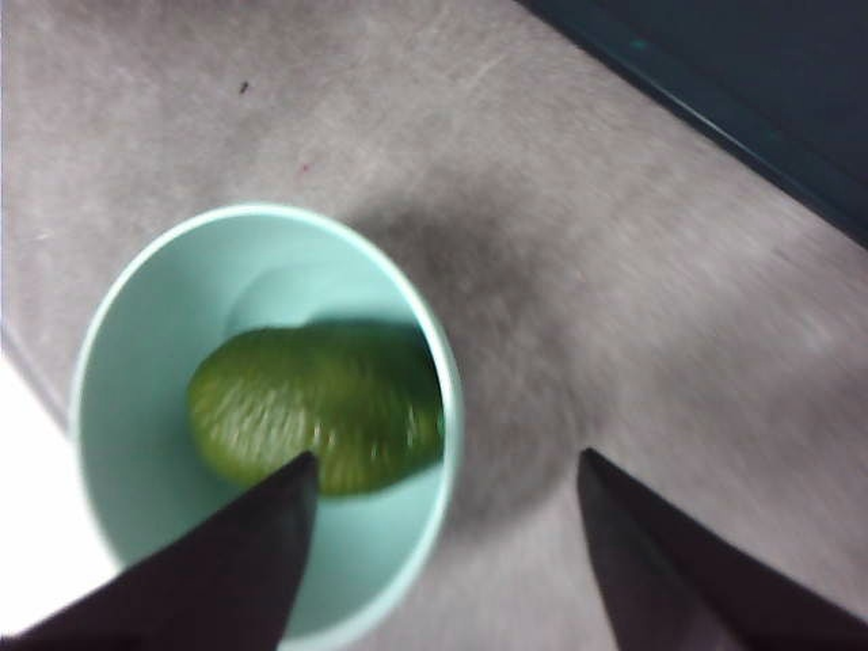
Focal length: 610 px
- closer to gripper tips (the green avocado at pixel <345, 392>, the teal bowl at pixel <236, 270>): The green avocado.
